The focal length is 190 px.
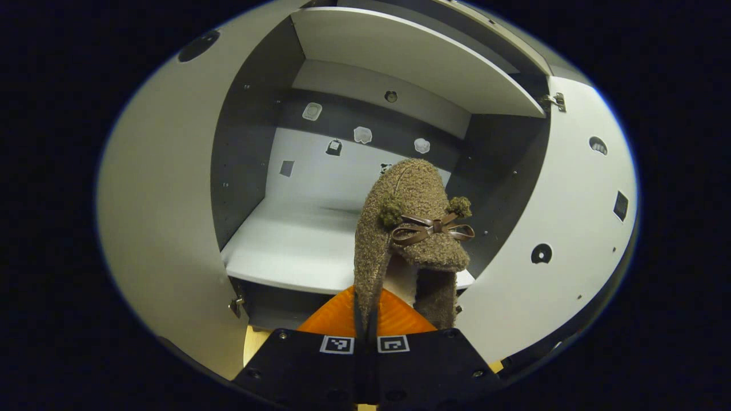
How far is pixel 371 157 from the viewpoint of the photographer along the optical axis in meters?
0.428

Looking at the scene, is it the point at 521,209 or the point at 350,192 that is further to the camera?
the point at 350,192

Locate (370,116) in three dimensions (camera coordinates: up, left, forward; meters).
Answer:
(0.233, -0.011, 0.374)

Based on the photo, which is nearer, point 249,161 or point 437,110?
point 249,161

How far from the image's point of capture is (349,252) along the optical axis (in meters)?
0.329

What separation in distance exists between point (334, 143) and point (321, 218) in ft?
0.651

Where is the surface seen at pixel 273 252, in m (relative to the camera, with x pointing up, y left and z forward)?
(-0.089, 0.155, 0.273)

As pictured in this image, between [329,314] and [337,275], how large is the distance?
18.6 centimetres

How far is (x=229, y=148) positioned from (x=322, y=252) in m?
0.246

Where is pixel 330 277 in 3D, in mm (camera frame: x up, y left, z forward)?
(-125, 54, 259)

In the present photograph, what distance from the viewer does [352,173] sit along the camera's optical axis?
0.440m

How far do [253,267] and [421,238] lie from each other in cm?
24.8

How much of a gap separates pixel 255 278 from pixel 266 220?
165mm

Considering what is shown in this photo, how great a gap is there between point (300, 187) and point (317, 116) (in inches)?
7.76

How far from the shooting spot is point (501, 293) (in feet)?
0.834

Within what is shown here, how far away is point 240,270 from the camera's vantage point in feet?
0.689

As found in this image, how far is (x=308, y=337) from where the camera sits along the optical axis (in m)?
0.060

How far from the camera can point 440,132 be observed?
1.399 ft

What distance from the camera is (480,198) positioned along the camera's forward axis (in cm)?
37.6

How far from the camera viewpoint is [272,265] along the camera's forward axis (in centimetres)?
24.6

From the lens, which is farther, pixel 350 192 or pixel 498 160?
pixel 350 192
